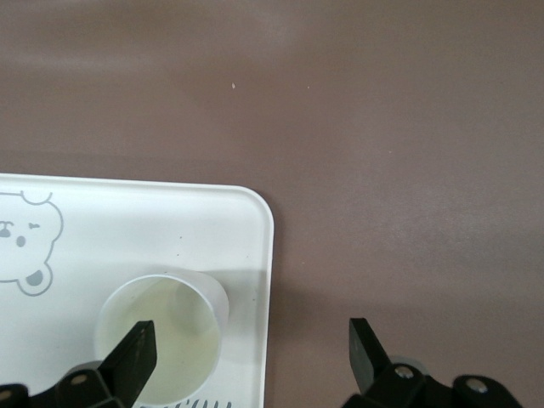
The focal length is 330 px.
the spot at (326, 291) depth estimate (metres):
0.271
depth of the spot at (33, 75) (metres):
0.294
camera-to-spot at (308, 27) distance (metres):
0.284
depth to the spot at (429, 231) (metres):
0.270
